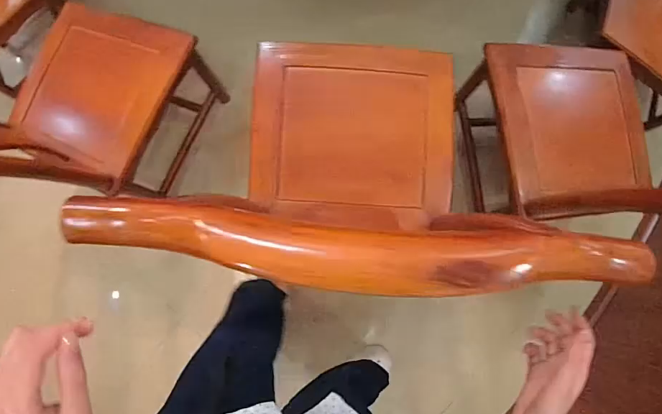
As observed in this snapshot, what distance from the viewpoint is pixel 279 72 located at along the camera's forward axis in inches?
36.21

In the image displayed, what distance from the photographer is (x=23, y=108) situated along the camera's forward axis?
0.896m

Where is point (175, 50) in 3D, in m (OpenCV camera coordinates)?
(-0.350, -0.363, 0.924)

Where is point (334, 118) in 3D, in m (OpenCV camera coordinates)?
(0.009, -0.185, 0.908)

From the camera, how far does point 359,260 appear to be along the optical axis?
30.7 cm

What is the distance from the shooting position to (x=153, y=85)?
0.897 metres

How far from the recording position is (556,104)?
91.3 centimetres

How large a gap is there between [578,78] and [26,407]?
1142 millimetres

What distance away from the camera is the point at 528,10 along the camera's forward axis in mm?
1459

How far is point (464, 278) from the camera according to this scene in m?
0.307

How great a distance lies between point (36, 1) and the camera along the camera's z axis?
98.2 centimetres

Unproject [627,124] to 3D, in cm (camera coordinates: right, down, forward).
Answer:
(76.4, -21.9, 93.3)

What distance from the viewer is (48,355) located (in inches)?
7.64
